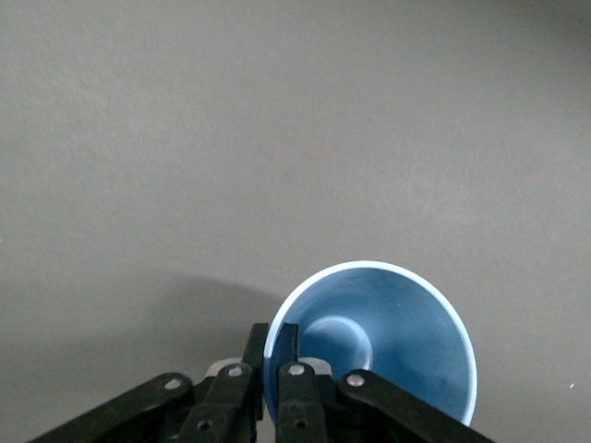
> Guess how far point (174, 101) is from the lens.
24.4 centimeters
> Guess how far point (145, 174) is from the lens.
23.9 centimeters
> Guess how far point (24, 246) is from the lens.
22.3 centimeters
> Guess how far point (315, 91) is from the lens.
26.5 centimeters
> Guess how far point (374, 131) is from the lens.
27.4 centimeters
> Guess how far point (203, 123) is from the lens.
24.8 centimeters
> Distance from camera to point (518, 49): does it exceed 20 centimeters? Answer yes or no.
Yes
